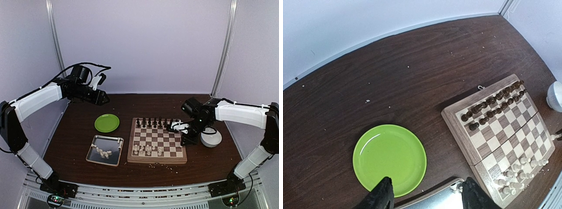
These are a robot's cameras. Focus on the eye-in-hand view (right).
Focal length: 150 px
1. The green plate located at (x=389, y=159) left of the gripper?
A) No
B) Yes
B)
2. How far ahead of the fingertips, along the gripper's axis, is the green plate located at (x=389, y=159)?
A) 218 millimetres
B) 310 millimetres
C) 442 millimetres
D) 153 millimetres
D)
